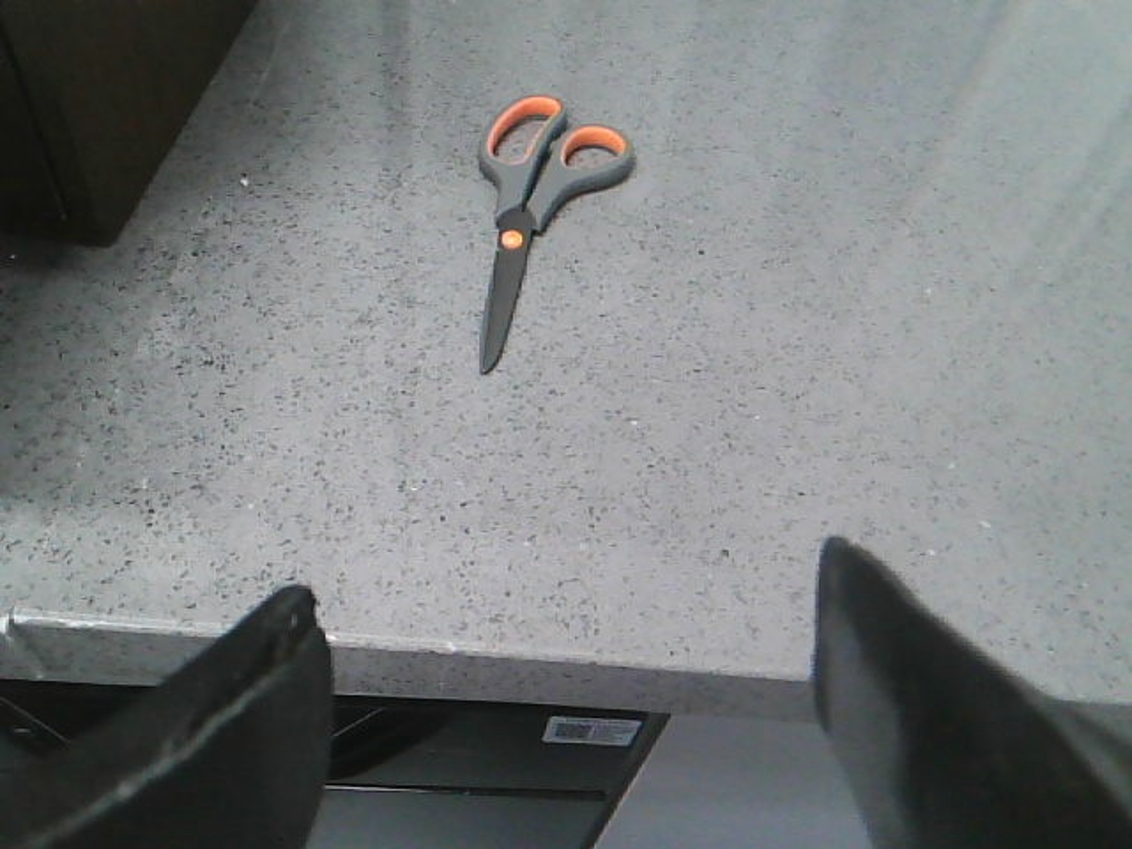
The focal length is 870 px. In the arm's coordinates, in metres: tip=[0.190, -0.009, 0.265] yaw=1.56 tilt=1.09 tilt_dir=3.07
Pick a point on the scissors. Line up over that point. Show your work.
Scissors: pixel (527, 204)
Where the gripper would land: below the image
Gap right in the image ~ -0.005 m
Gap up in the image ~ 0.302 m
Image right, in the arm's axes = (cos(yaw), sin(yaw)) = (cos(1.56), sin(1.56)) = (0.011, 1.000)
Image up, in the arm's axes = (-sin(yaw), cos(yaw)) = (-1.000, 0.011)
Move = gap right * image right + gap up * image up = -0.005 * (0.011, 1.000) + 0.302 * (-1.000, 0.011) = (-0.302, -0.002) m
New position = tip + move = (0.190, -0.009) + (-0.302, -0.002) = (-0.112, -0.011) m
Length of the move = sqrt((-0.302)**2 + (-0.002)**2) = 0.302 m
Lined up before the move (within 0.02 m)? 0.302 >= 0.02, so no
